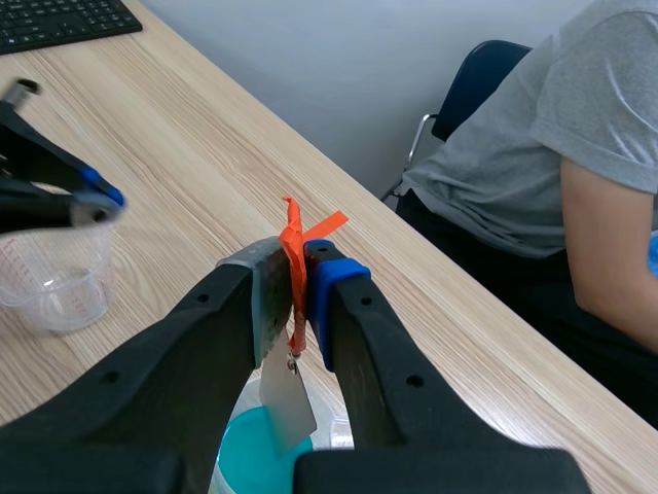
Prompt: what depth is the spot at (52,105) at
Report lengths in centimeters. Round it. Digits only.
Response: 54

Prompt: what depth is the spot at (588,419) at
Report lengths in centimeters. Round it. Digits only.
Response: 45

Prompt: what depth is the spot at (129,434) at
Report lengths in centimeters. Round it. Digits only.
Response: 6

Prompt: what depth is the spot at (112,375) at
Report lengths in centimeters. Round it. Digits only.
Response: 7

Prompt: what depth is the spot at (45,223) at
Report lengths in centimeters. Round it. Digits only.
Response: 23

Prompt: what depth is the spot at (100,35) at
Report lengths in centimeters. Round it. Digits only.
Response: 64

